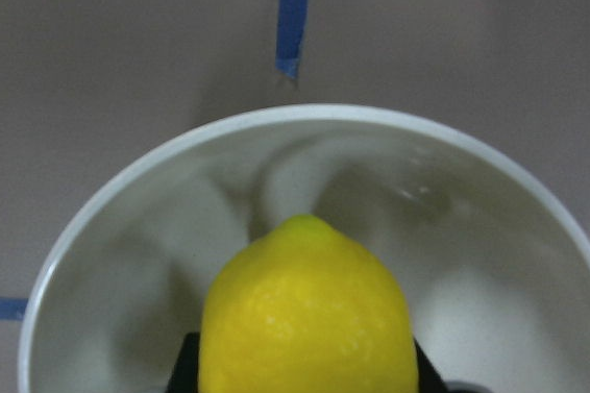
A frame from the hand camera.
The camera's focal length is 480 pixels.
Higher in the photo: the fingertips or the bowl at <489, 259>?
In the photo, the bowl at <489, 259> appears higher than the fingertips.
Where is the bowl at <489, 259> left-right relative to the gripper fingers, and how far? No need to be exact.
That's 8 centimeters right.
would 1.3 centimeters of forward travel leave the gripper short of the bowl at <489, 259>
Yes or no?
yes
